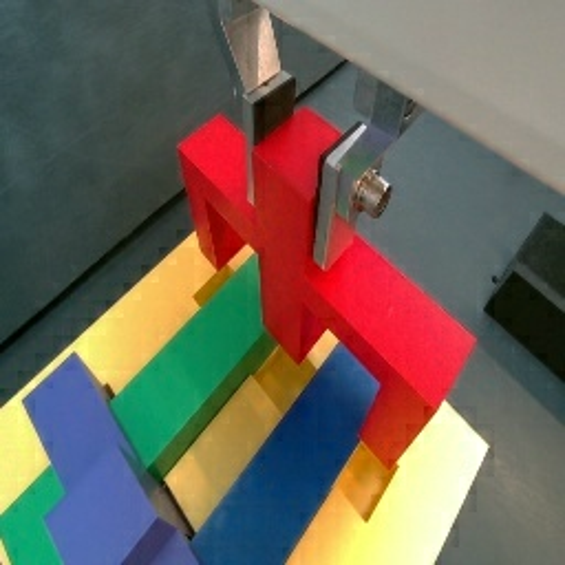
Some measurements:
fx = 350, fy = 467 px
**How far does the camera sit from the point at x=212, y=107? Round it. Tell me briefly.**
About 14 inches.

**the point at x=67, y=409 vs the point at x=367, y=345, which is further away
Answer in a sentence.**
The point at x=67, y=409 is more distant.

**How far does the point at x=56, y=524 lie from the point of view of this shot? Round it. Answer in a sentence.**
The depth is 5 inches.

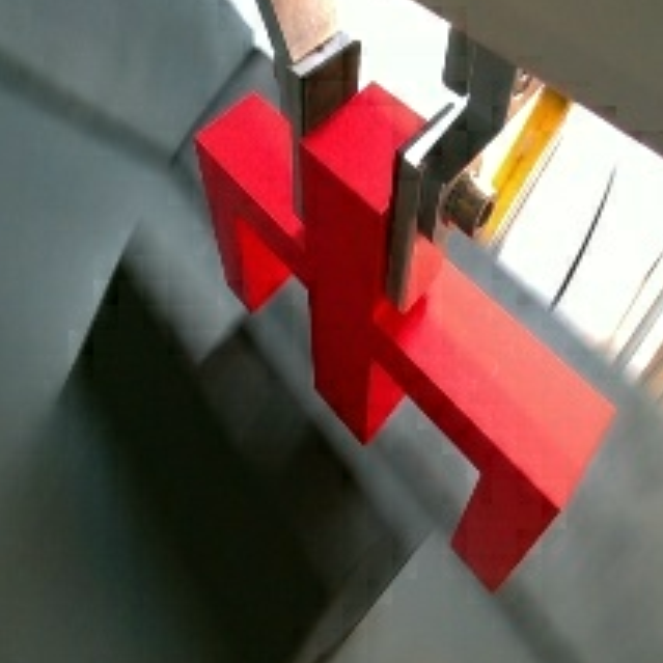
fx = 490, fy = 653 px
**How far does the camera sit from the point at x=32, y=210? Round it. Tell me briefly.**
About 10 inches.

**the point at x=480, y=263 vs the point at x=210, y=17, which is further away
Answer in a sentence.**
The point at x=210, y=17 is more distant.

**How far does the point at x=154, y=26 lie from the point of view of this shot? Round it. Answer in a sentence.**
The depth is 19 inches.

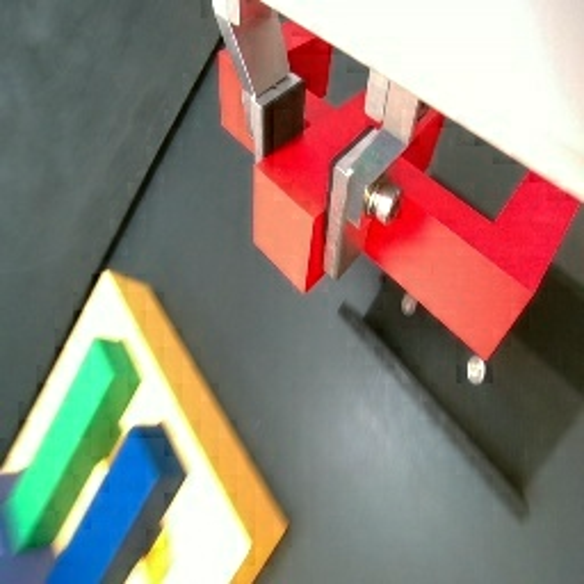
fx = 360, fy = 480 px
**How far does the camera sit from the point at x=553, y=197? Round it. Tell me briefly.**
About 6 inches.

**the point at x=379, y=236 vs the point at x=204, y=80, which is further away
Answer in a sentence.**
The point at x=204, y=80 is more distant.

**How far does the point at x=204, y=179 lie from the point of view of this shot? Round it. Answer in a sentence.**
The depth is 14 inches.

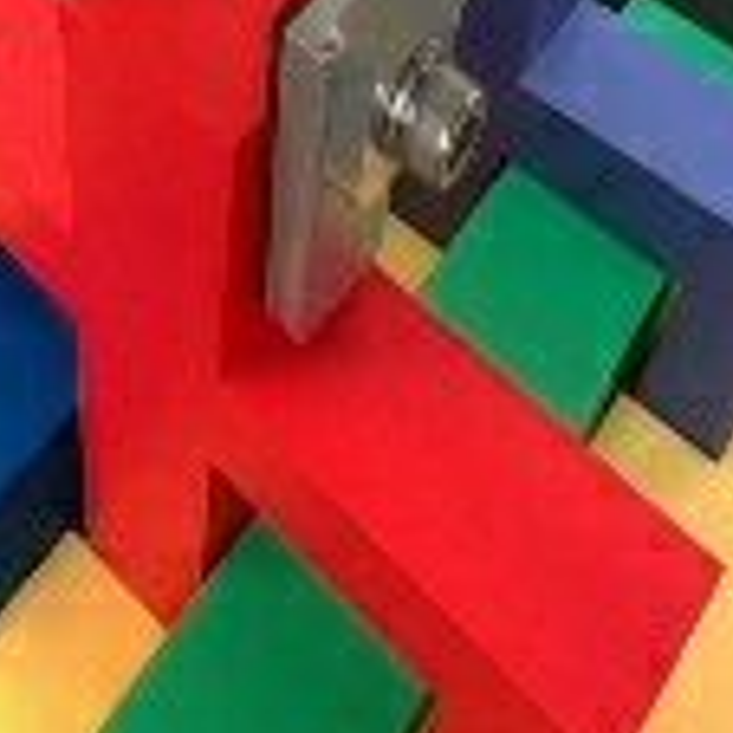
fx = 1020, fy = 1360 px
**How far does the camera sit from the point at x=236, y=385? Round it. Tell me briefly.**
About 6 inches.

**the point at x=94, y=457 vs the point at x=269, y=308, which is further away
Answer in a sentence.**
The point at x=94, y=457 is more distant.

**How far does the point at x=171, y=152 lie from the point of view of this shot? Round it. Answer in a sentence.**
The depth is 5 inches.

